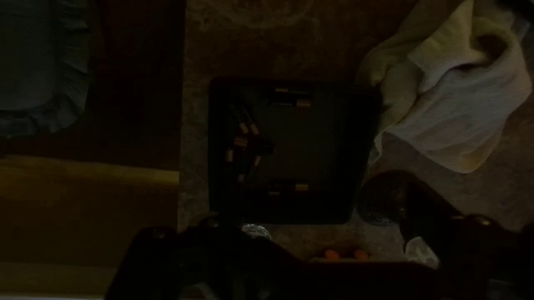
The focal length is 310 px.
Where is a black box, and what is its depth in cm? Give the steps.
Position in the image: (312, 142)
Edges: (207, 149), (367, 157)
Span in pixels = sqrt((367 - 207)**2 + (157 - 149)**2) = 160 px
Actual span ~ 17.2 cm
Depth = focal length * actual span / span in pixels = 310 * 17.2 / 160 = 33.3 cm
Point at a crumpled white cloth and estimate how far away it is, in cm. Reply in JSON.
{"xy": [467, 96], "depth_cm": 29.5}
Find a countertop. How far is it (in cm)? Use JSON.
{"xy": [308, 49], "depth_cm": 32.6}
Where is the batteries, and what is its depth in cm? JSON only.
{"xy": [303, 103], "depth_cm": 33.6}
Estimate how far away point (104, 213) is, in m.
0.762
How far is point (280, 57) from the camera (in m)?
0.328
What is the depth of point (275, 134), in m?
0.361
